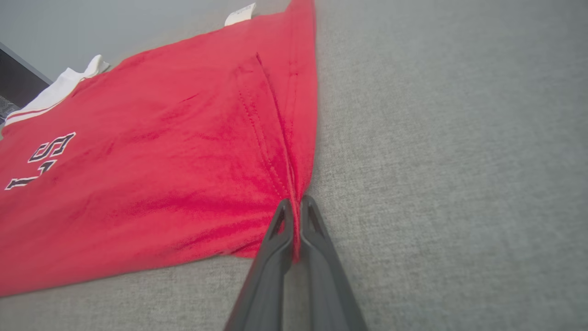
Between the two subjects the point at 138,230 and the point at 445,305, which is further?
the point at 138,230

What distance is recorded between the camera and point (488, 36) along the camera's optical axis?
0.122 meters

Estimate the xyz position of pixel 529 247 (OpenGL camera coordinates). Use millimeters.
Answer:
(83, -22, -77)

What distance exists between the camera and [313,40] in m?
0.158

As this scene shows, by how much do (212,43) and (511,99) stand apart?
219 mm

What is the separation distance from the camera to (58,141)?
19.7 centimetres

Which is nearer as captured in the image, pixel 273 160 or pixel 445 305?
pixel 445 305

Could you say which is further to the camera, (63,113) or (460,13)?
(63,113)

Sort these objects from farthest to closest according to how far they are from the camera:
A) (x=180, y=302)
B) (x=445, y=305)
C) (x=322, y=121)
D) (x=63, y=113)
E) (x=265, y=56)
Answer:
(x=63, y=113), (x=265, y=56), (x=322, y=121), (x=180, y=302), (x=445, y=305)

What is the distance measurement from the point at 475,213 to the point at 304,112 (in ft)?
0.302

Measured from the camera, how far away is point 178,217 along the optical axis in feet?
0.390

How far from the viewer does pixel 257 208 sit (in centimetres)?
10.8

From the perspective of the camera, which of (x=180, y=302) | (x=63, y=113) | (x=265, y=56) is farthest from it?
(x=63, y=113)

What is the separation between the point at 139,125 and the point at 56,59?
0.829 m

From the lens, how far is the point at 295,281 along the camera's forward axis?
92mm

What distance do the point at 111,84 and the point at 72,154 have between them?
0.305ft

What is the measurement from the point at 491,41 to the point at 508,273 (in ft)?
0.402

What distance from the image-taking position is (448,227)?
0.086 metres

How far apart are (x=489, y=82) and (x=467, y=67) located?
1.4cm

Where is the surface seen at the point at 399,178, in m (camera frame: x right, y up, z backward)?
(0.046, 0.003, -0.099)

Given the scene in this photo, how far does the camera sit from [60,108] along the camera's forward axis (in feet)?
0.788

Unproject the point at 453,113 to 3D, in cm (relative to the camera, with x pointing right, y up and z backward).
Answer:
(7.5, 3.4, -10.5)

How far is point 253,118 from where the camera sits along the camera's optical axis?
132 millimetres
